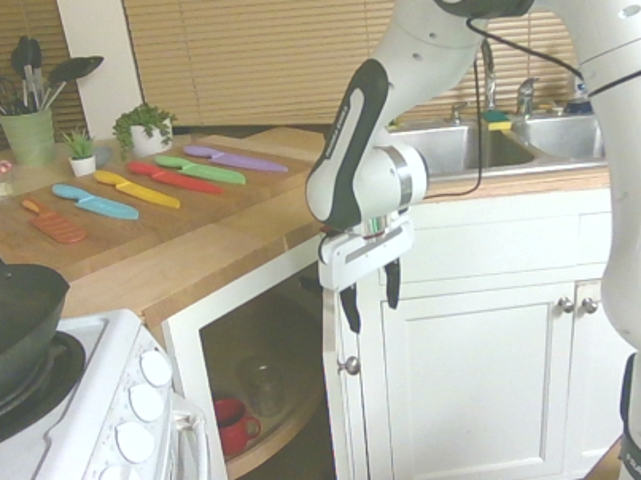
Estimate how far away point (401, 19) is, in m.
0.709
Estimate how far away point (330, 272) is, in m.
0.969
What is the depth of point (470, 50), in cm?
71.2
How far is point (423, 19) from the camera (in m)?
0.684
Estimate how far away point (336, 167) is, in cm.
81.6
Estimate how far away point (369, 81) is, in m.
0.737
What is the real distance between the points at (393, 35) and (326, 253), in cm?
37.2
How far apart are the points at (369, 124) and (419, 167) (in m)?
0.158
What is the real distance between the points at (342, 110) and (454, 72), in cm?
14.6
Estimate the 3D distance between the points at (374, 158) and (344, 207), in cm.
9.1
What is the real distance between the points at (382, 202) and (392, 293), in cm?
28.0
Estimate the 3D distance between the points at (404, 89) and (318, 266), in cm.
36.0
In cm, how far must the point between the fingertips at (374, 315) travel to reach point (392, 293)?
4.9
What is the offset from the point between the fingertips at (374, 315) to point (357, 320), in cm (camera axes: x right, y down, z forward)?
-3.0, 0.0, -4.6
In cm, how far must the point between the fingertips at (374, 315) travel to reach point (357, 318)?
5.7
